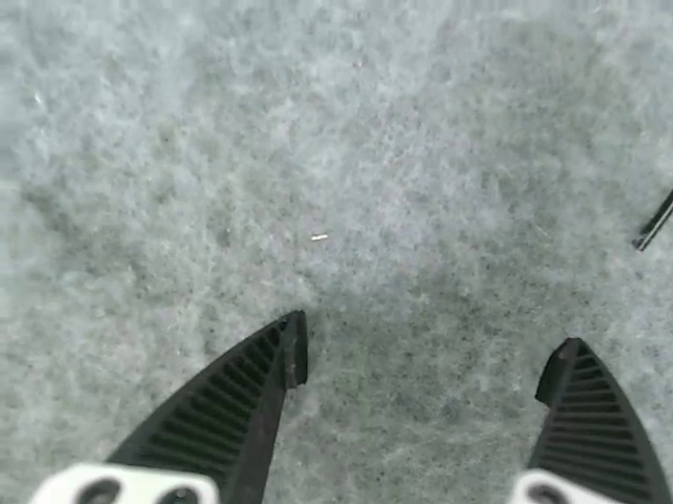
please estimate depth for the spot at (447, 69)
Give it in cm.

12.5

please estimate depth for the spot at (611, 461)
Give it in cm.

8.7

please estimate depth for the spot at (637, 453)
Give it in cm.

8.8

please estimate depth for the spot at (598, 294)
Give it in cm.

13.8

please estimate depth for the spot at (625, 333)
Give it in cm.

14.1

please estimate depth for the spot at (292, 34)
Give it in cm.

11.8

